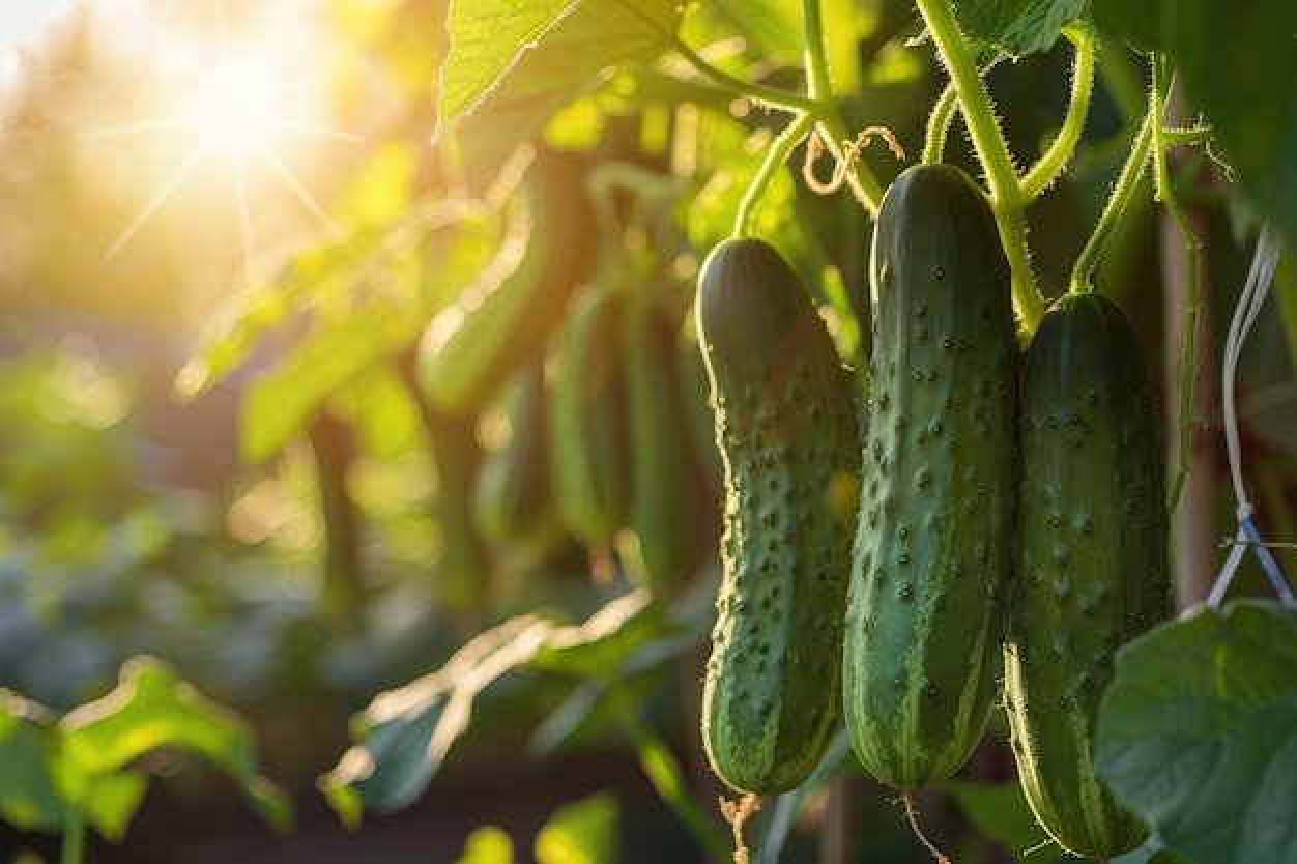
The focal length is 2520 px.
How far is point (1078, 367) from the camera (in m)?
0.564
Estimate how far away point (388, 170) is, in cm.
117.7
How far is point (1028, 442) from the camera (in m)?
0.576
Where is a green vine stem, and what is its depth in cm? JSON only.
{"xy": [1192, 272], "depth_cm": 57.6}
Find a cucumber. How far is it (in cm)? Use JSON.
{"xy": [931, 481], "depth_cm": 57.1}
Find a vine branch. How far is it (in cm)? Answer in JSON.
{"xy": [1070, 119], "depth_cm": 58.1}
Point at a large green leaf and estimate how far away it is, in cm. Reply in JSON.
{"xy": [452, 695], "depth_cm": 88.2}
